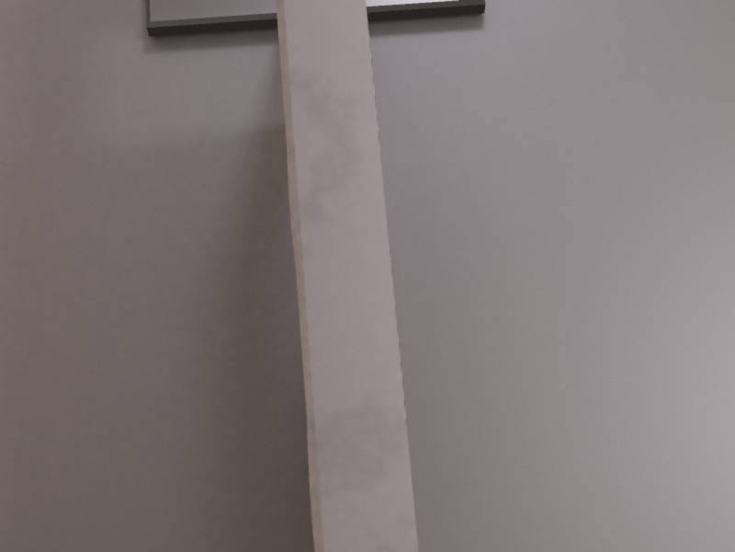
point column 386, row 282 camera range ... 19.3 inches.
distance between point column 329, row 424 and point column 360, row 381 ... 0.7 inches.
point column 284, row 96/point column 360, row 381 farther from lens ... Point column 284, row 96.
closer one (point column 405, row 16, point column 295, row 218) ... Point column 295, row 218.
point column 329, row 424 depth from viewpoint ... 18.6 inches.
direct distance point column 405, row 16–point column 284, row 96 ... 6.5 inches.
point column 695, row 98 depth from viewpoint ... 28.1 inches.
